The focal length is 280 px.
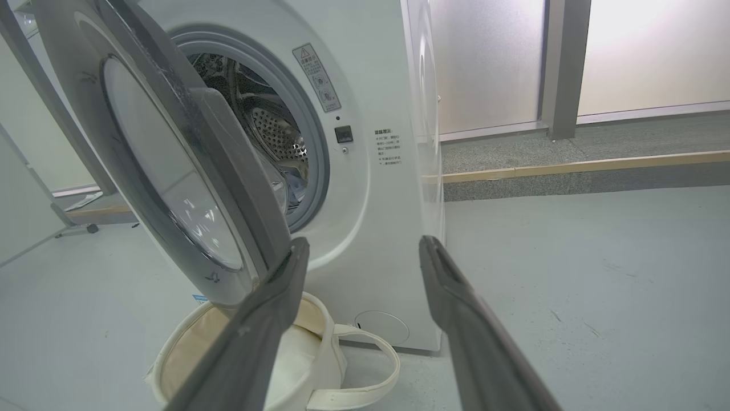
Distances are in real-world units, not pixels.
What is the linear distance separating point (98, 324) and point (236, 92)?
2.973ft

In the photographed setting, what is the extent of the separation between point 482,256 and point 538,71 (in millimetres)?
783

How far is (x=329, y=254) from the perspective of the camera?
1.639ft

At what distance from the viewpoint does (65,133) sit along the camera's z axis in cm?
164.8

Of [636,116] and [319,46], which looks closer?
[319,46]

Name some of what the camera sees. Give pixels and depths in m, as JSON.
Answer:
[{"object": "washing machine", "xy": [365, 188], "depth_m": 0.417}, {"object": "clothes", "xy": [293, 178], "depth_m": 0.538}, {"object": "steel drum", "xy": [268, 128], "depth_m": 0.815}]

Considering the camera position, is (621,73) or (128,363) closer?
(128,363)

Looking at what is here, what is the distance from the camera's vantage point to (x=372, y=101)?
0.34 m

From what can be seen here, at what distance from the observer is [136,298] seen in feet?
3.26

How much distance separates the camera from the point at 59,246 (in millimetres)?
1642

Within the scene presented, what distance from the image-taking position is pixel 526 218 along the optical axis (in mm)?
915

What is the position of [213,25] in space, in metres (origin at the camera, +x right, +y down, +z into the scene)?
(-0.191, -0.232, 0.356)

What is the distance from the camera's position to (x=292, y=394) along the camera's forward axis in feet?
1.15

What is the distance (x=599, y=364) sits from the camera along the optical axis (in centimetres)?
49.2

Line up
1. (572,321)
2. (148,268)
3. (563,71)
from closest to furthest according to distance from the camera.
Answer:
(572,321)
(563,71)
(148,268)

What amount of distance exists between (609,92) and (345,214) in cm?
123.0

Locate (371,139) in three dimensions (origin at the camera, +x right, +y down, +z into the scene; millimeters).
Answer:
(13, -83, 363)

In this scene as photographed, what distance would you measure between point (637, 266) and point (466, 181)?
53.8 cm
